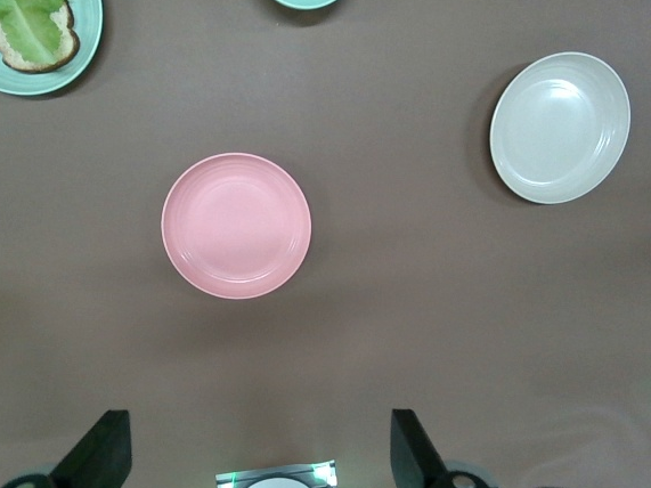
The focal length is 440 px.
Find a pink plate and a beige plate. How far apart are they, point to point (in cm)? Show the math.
Pink plate: pixel (237, 225), depth ≈ 61.0 cm
Beige plate: pixel (561, 128), depth ≈ 60.3 cm
Difference in the image plane ≈ 46.5 cm
Depth difference = 61.0 - 60.3 = 0.7 cm
Total distance = √(difference in the image plane² + depth difference²) = √(46.5² + 0.7²) = 46.5 cm
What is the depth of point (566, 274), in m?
0.667
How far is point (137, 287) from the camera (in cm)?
62.4
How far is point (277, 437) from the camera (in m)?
0.700
